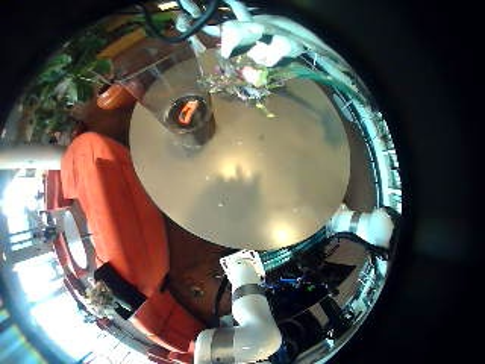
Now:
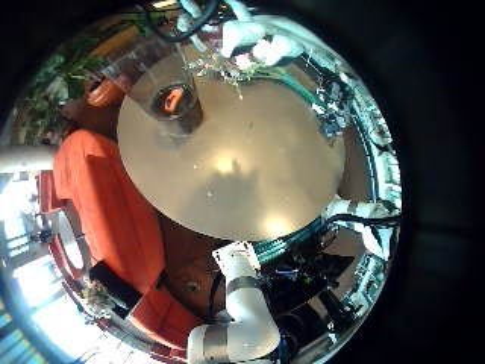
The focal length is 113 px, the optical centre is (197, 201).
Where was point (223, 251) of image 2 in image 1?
[230, 258]
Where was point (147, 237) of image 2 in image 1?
[154, 240]
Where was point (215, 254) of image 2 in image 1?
[222, 261]
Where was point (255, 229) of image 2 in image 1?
[262, 238]
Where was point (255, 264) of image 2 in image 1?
[260, 272]
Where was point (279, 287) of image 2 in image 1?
[282, 294]
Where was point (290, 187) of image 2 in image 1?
[297, 198]
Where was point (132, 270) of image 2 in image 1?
[137, 273]
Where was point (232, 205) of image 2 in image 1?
[241, 215]
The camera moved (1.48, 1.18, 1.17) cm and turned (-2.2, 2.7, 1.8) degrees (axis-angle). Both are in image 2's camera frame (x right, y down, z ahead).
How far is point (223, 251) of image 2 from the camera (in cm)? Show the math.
Same point in image 1: (230, 258)
Lens distortion: small
With the camera's turn undone = (230, 258) rotated by (2.2, -2.7, -1.8) degrees = (225, 251)
Shift in x = 225 - 223 = 2 px, too small to triangulate
Estimated depth ≈ 36.2 cm
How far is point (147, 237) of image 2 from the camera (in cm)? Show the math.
Same point in image 1: (154, 240)
Lens distortion: small
With the camera's turn undone = (154, 240) rotated by (2.2, -2.7, -1.8) degrees = (150, 237)
Shift in x = 150 - 147 = 3 px, too small to triangulate
Estimated depth ≈ 83.3 cm
